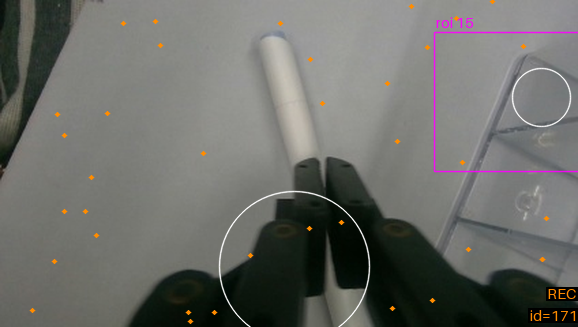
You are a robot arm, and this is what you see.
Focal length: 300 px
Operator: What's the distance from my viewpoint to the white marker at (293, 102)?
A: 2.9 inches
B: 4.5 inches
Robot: B
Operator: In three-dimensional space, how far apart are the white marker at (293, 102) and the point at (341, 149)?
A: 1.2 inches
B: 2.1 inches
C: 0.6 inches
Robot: A
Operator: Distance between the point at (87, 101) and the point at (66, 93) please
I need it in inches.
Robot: 0.3 inches
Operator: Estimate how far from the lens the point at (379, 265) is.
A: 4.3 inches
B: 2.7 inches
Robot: B
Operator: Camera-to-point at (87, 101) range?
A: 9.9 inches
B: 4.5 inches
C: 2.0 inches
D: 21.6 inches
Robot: B
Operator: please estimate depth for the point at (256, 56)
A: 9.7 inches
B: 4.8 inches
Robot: B
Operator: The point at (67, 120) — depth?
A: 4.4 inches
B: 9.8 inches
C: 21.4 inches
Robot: A
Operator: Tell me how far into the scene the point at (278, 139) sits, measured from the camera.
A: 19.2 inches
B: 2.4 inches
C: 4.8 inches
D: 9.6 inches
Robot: C
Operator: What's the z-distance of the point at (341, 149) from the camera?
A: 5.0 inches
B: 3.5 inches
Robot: A
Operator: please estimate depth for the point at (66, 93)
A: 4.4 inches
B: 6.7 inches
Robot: A
